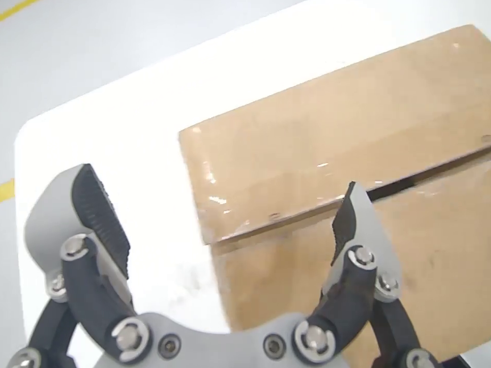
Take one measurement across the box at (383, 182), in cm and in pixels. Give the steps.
Actual size ≈ 23.4 cm
Opposite edges: (343, 69), (446, 358)
Apparent size = sqrt((446 - 343)^2 + (358 - 69)^2) = 307 px
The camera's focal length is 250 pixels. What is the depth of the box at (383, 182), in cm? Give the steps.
Distance = focal length * actual size / apparent size = 250 * 23.4 / 307 = 19.1 cm
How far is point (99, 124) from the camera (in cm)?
46.1
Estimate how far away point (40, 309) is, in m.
0.374
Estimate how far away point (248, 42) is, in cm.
45.6
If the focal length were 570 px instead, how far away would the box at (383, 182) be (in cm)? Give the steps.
Distance = focal length * actual size / apparent size = 570 * 23.4 / 307 = 43.4 cm
